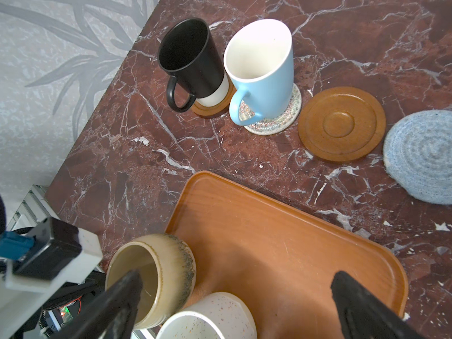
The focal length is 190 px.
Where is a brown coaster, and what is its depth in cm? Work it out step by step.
Pixel: (342, 117)
Endpoints: (341, 87), (341, 161)
Apparent span = 161 - 87 = 74 px
Actual span ≈ 10.7 cm
Distance from the camera = focal length · actual span / apparent span = 190 · 10.7 / 74 = 27.5 cm
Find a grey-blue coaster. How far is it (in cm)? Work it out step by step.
Pixel: (443, 156)
Endpoints: (442, 110), (442, 204)
Apparent span = 204 - 110 = 94 px
Actual span ≈ 10.8 cm
Distance from the camera = focal length · actual span / apparent span = 190 · 10.8 / 94 = 21.8 cm
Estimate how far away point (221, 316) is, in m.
0.191
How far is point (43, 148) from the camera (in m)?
0.510
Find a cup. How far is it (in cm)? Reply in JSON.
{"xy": [258, 59], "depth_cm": 27.9}
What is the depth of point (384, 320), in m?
0.063
